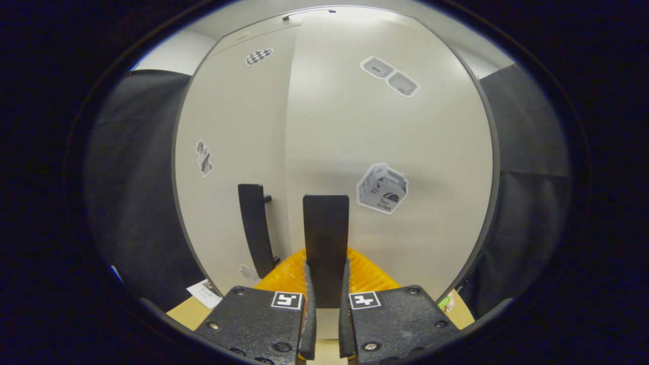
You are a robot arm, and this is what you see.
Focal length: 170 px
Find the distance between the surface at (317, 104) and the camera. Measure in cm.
Close to 14.0 centimeters.

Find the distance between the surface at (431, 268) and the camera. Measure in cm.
Close to 15.4 centimeters.

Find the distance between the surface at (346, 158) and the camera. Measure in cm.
Close to 14.5 centimeters.

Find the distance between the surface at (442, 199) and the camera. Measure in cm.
Close to 13.9 centimeters.

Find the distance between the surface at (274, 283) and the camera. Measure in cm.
Close to 7.8 centimeters.

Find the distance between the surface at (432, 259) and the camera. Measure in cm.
Close to 15.2 centimeters.

